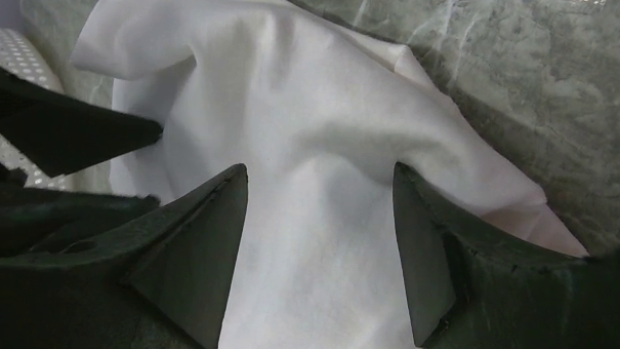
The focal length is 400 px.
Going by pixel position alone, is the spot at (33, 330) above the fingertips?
no
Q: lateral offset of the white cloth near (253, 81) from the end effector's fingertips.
left: 1.2 inches
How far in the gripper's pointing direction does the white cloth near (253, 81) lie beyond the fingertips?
1.8 inches
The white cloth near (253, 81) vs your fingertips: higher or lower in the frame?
higher
